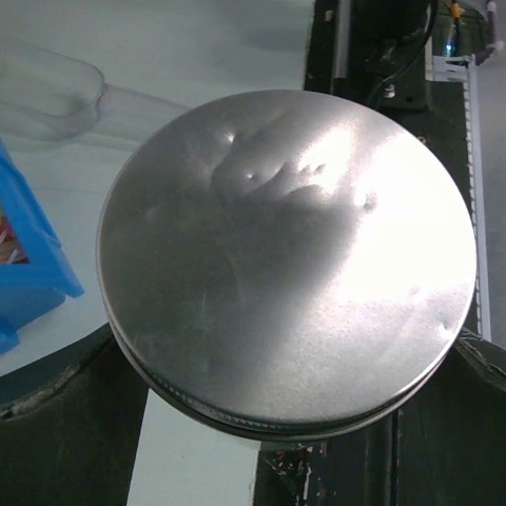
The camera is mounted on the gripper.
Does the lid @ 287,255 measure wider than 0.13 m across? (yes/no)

no

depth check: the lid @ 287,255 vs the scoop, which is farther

the scoop

